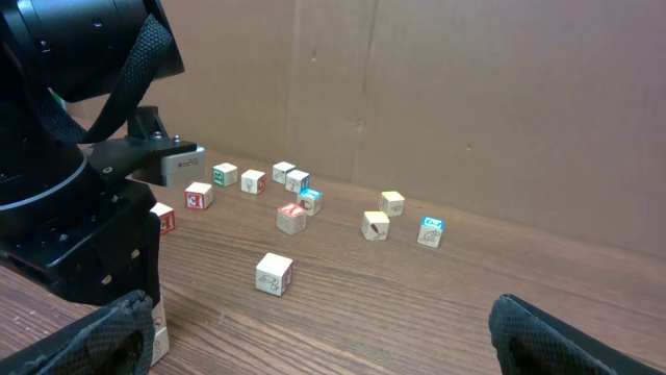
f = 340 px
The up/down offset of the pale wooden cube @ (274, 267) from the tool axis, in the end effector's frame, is 155 mm down.
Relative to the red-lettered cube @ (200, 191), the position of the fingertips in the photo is lower.
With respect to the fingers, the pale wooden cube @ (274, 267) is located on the left.
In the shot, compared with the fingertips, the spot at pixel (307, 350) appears lower.
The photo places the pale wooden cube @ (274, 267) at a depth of 358 mm.
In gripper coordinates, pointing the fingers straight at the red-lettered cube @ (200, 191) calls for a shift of 193 mm left and 140 mm down.
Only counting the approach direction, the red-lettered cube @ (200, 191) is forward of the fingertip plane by 374 mm.
